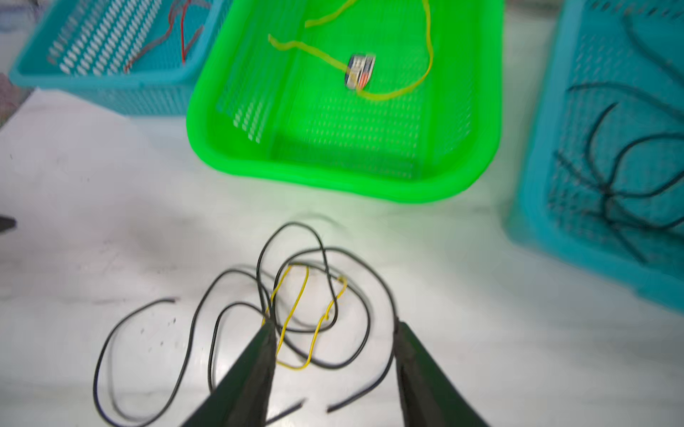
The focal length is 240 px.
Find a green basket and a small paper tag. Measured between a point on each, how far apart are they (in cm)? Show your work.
Green basket: at (279, 122), depth ≈ 31.4 cm
Small paper tag: at (362, 63), depth ≈ 32.2 cm
Difference across the image ≈ 13.4 cm
Depth difference = 32.2 - 31.4 = 0.8 cm
Straight-line distance = sqrt(difference across the image^2 + depth difference^2) = sqrt(13.4^2 + 0.8^2) = 13.4 cm
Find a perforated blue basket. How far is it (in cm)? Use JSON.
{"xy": [91, 34], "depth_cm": 34.5}
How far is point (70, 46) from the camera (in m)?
0.324
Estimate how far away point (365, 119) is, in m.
0.299
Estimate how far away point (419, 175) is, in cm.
26.3
